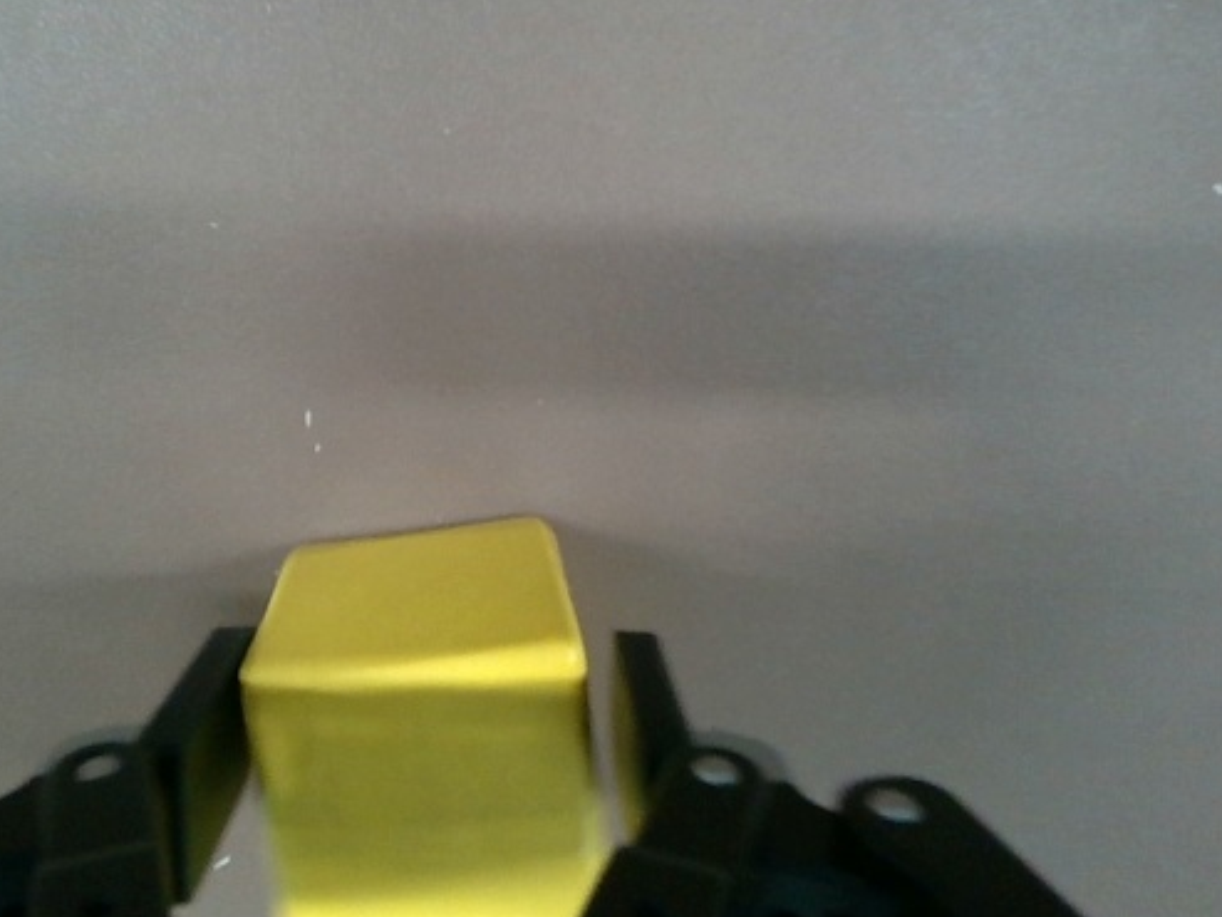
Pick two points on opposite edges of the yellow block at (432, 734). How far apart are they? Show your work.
Actual size ≈ 5.0 cm
Endpoints: (250, 759), (589, 714)
Size in pixels = √((589 - 250)² + (759 - 714)²) = 342 px
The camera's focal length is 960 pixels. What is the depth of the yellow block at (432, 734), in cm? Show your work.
Depth = focal length × actual size / size in pixels = 960 × 5.0 / 342 = 14.0 cm
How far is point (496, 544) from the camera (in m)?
0.172
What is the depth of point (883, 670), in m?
0.195
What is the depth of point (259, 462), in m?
0.176
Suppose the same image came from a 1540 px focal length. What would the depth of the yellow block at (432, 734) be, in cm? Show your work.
Depth = focal length × actual size / size in pixels = 1540 × 5.0 / 342 = 22.5 cm
